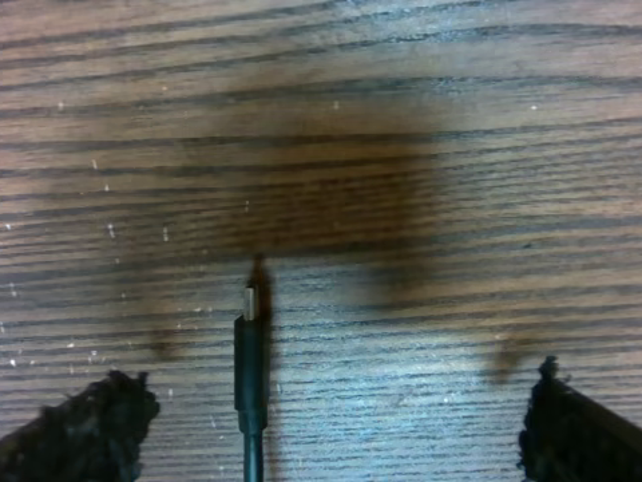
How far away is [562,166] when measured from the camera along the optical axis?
0.305 feet

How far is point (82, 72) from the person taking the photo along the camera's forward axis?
9.5 cm

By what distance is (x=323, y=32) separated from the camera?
8.9 cm

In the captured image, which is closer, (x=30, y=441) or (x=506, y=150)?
(x=30, y=441)

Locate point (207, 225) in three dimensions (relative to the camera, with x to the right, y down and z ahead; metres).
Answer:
(-0.026, -0.004, 0.102)

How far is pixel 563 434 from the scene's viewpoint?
0.080 meters

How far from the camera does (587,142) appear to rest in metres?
0.091

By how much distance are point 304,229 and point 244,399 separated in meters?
0.042

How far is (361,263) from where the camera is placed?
0.102 metres

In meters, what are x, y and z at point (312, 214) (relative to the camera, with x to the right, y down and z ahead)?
(-0.002, -0.006, 0.100)

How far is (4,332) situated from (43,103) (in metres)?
0.060

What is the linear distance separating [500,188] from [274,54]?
0.057m

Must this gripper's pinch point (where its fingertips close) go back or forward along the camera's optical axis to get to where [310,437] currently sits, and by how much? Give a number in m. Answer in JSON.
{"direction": "forward", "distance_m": 0.023}

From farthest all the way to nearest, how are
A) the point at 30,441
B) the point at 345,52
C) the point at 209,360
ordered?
the point at 209,360 → the point at 345,52 → the point at 30,441

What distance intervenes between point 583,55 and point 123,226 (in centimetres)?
10.8

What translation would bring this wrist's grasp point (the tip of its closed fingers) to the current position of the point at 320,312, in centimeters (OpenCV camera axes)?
(-0.4, -1.7, 1.2)

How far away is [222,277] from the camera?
0.348 feet

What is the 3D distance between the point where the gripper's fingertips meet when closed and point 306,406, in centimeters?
2.3

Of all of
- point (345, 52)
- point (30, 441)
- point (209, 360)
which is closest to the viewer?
point (30, 441)

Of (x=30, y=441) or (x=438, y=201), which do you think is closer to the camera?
(x=30, y=441)

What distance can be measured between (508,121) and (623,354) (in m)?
0.066

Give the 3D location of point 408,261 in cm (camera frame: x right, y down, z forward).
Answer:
(2.1, 0.5, 10.2)

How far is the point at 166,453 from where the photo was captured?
0.402 ft

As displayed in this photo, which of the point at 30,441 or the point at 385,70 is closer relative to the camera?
the point at 30,441

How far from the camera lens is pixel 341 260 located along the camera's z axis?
103mm

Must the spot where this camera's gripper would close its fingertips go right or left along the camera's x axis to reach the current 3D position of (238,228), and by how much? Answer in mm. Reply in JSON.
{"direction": "left", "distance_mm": 23}
